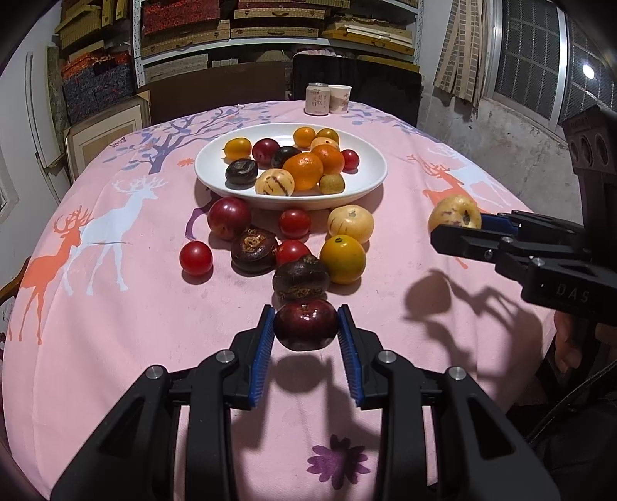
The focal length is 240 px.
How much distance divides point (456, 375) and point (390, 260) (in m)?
0.16

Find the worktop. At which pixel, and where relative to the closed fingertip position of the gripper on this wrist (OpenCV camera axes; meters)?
[116, 328], offset (-0.154, 0.026, 0.011)

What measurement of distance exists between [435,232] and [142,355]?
215 mm

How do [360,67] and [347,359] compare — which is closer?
[347,359]

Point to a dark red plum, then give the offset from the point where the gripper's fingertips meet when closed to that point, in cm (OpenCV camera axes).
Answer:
[305,325], offset (0.1, -0.4, -3.0)

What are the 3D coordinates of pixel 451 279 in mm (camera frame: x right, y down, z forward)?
(138, 24, 193)

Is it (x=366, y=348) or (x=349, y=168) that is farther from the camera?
(x=349, y=168)

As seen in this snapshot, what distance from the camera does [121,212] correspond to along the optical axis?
0.786 ft

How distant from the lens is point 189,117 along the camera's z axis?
1.798ft

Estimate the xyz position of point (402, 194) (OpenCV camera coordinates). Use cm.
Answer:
(12.9, -8.0, 29.0)

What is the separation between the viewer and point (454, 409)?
48 mm

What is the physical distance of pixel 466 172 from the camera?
369mm

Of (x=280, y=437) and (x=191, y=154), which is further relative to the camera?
(x=191, y=154)

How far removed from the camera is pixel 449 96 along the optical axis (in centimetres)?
117.1

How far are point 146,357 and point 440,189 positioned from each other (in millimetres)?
417

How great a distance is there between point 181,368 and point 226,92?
1451mm

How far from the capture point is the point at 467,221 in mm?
124

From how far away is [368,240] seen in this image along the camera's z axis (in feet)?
0.75

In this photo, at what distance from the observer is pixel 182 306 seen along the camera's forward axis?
0.17 m
